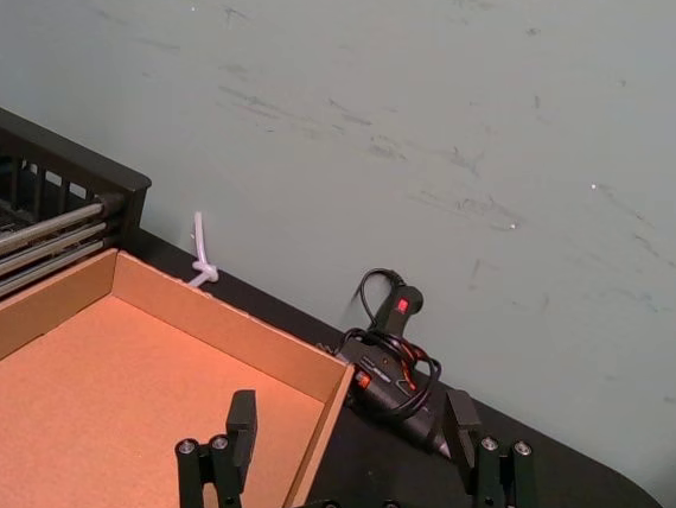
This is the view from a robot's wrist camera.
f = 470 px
From the lens, the spot at [395, 484] is about 0.30 m away.
By my estimate, the spot at [139, 476] is 0.24 m from the camera.
Taking depth into account, the spot at [139, 476] and the spot at [395, 484] are 0.16 m apart.
